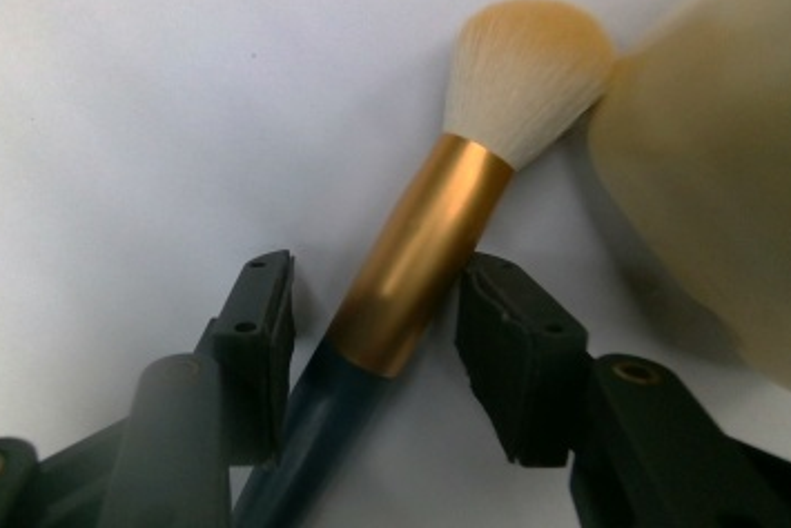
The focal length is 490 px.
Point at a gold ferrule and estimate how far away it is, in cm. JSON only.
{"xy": [424, 246], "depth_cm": 8.8}
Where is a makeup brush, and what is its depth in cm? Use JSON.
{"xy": [533, 61], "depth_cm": 7.9}
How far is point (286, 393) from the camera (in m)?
0.08
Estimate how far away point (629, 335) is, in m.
0.10
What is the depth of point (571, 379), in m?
0.07
